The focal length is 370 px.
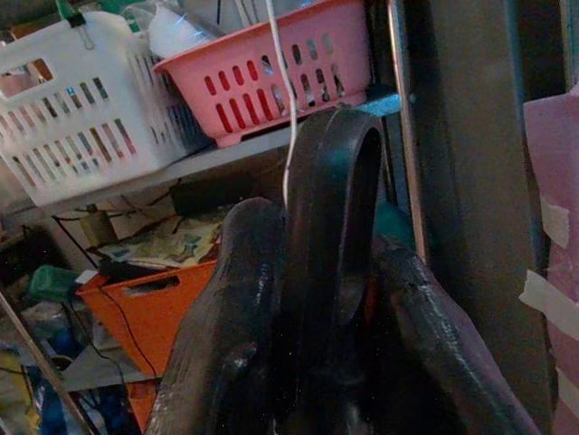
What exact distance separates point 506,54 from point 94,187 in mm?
493

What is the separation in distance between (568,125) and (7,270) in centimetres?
108.0

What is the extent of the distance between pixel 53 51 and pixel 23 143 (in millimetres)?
139

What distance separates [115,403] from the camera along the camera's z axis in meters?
0.83

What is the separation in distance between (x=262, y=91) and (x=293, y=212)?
42.2 centimetres

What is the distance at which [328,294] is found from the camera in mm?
61

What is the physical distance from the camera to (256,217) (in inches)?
3.07

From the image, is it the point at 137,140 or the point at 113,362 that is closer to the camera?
the point at 137,140

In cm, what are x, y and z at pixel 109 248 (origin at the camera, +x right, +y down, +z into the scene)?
(-33.7, 6.3, 66.6)

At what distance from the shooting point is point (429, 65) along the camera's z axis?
0.43m

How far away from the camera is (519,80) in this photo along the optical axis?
0.25 m

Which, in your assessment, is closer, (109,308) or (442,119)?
(442,119)

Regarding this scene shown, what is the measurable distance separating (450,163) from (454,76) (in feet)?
0.38

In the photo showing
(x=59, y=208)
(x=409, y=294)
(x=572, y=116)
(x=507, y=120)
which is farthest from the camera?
(x=59, y=208)

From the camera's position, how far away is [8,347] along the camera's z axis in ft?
2.41

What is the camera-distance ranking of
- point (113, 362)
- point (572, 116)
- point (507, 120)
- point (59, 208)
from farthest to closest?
1. point (113, 362)
2. point (59, 208)
3. point (507, 120)
4. point (572, 116)

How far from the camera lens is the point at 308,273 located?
2.41 inches

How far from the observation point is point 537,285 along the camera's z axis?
0.964 feet

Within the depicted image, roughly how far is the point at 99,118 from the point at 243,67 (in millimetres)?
191

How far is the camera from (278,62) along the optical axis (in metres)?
0.43

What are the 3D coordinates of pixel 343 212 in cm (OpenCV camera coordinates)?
(0.9, 0.0, 6.1)

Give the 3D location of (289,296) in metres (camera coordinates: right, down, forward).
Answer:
(0.000, 0.014, 0.063)

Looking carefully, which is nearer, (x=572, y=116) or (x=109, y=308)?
(x=572, y=116)
